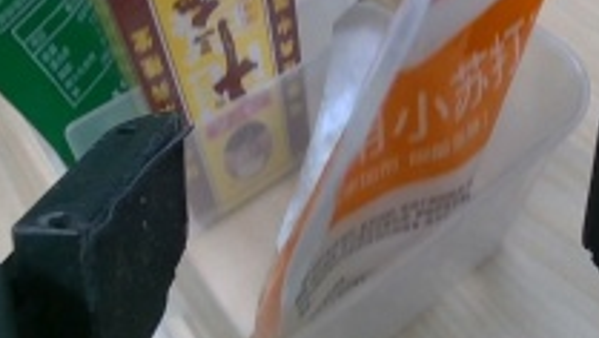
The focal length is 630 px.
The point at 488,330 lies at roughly 23.4 centimeters from the camera.
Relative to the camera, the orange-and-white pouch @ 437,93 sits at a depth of 13.4 centimeters.
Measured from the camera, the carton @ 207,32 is 19.1 centimeters away.
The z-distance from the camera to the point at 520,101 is 21.5 centimeters.
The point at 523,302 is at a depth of 23.9 centimeters.
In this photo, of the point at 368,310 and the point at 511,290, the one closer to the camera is the point at 368,310.
